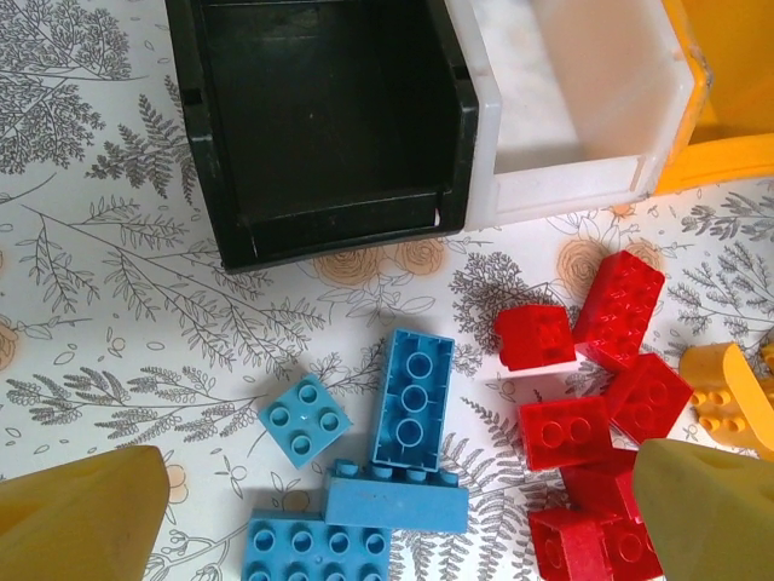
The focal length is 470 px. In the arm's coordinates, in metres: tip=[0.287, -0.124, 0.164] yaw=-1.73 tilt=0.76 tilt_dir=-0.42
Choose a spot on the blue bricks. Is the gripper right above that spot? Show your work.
Blue bricks: pixel (413, 400)
Where the gripper would land: (332, 441)
Error right in the image: about 0.040 m
Error up in the image: about 0.019 m
Image right, in the arm's axes = (cos(yaw), sin(yaw)) = (cos(-1.73), sin(-1.73)) = (-0.159, -0.987)
Image up, in the arm's axes = (-sin(yaw), cos(yaw)) = (0.987, -0.159)
Move = error right * image right + error up * image up = 0.040 * (-0.159, -0.987) + 0.019 * (0.987, -0.159) = (0.012, -0.043) m
Goal = tip + move = (0.287, -0.124) + (0.012, -0.043) = (0.299, -0.167) m
Length of the move = sqrt(0.012^2 + (-0.043)^2) = 0.045 m
Lined up (within 0.02 m)? 0.045 >= 0.02, so no
